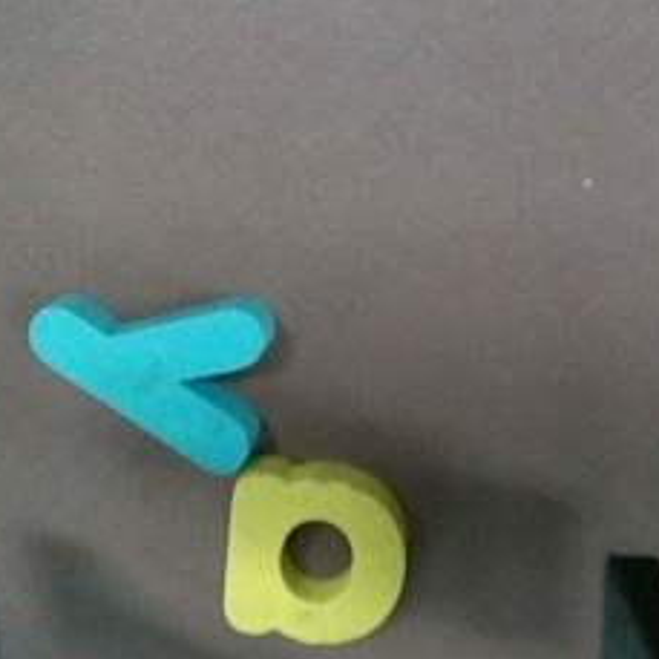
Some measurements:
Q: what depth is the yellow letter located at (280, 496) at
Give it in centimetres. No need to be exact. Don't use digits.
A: fifteen centimetres
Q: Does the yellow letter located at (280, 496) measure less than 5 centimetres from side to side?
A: yes
